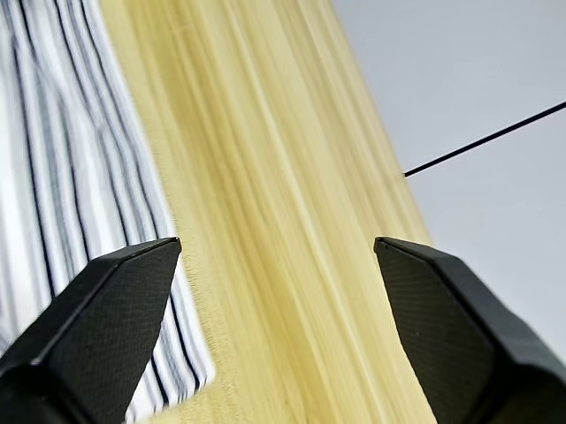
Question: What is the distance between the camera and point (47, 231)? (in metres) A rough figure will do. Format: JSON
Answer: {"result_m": 0.13}

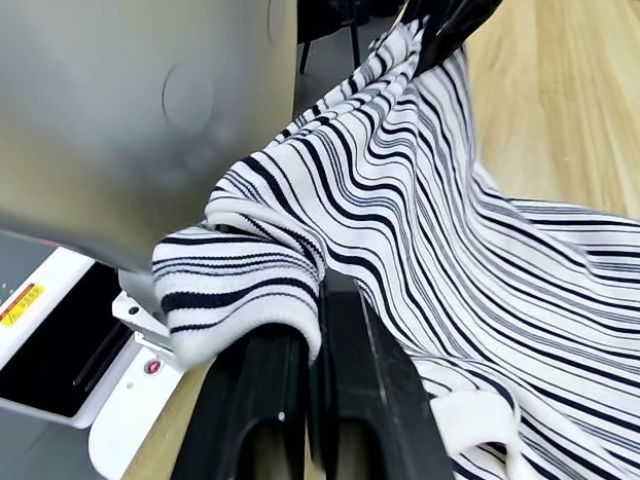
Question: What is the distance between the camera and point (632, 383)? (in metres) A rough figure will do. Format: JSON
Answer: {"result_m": 0.16}

